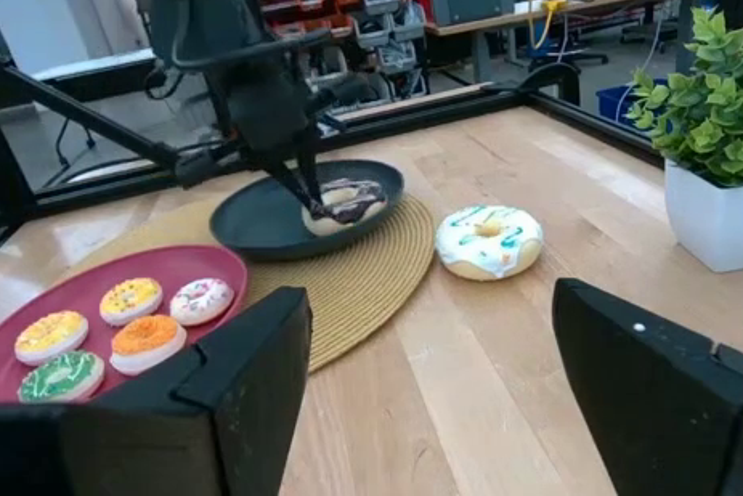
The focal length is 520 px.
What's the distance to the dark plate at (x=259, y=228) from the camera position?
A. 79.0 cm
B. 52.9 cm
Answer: B.
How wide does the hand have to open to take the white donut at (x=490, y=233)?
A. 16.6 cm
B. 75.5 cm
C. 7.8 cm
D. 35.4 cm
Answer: C.
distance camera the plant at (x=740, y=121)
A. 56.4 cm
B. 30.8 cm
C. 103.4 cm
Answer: B.
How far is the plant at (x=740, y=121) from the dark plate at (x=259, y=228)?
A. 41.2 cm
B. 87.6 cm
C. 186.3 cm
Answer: A.
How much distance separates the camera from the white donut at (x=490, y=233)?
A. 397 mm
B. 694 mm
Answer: A.
